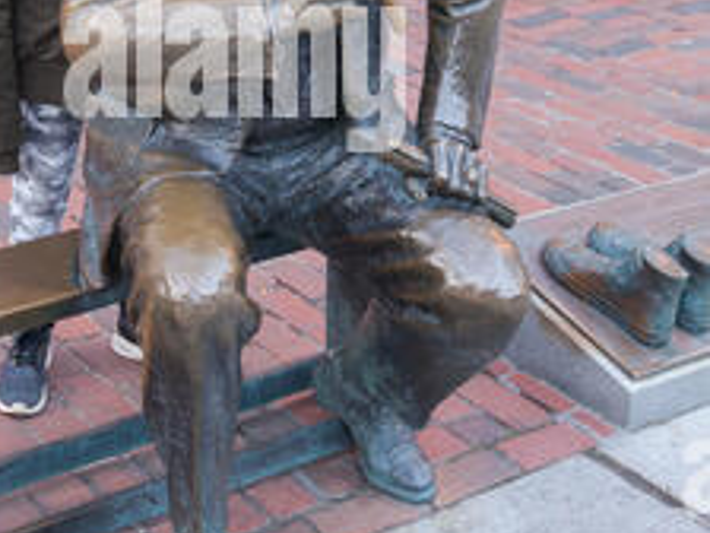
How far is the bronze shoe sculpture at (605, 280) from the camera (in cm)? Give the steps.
Opposite edges: (544, 246), (671, 337)
Actual span ≈ 35.2 cm
Span in the image = sqrt((671 - 544)^2 + (337 - 246)^2) = 156 px
Focal length ≈ 1580 px
Distance from the camera = focal length * actual span / span in the image = 1580 * 35.2 / 156 = 356.5 cm
